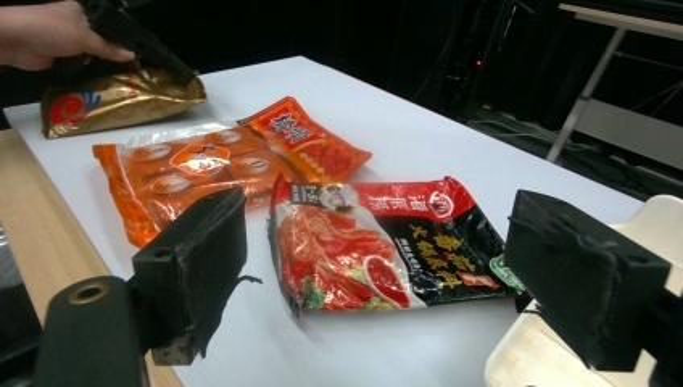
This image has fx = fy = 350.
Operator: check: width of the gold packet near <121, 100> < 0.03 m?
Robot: No
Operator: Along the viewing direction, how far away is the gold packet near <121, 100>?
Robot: 42.5 cm
